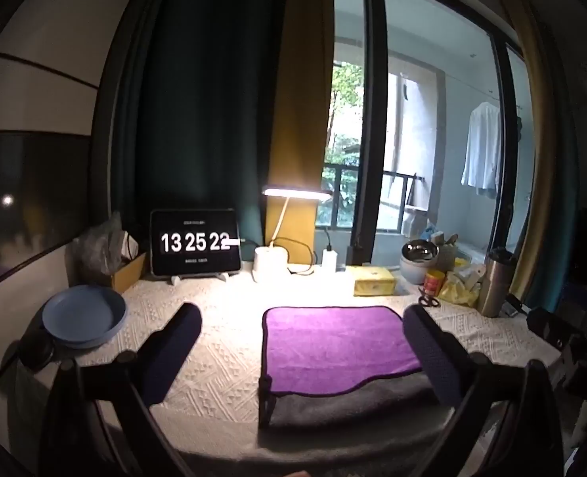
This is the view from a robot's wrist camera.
### Could you check which is nearer to the camera, point (419, 211) or point (309, 407)?
point (309, 407)

### How far is point (229, 121) away from point (117, 216)?
38.5 cm

### how far away is point (448, 230) from the camera in this shot
231.8 cm

